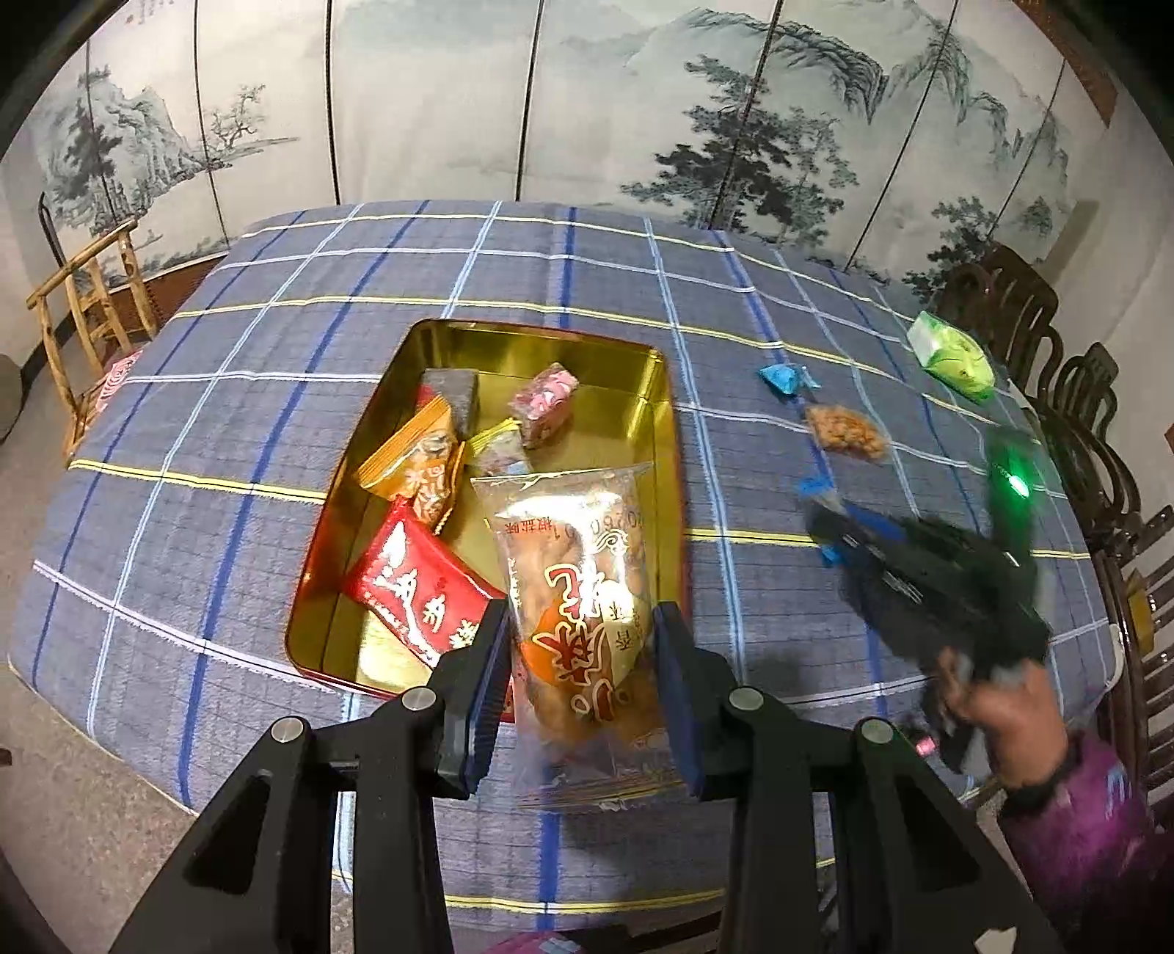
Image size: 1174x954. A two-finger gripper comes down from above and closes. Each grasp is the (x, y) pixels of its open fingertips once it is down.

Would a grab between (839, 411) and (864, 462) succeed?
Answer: Yes

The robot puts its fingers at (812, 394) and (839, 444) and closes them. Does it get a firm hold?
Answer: No

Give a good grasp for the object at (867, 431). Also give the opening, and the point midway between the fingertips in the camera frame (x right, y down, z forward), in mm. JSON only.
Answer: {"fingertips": [[823, 403], [850, 465]], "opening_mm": 71, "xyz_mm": [218, -57, 346]}

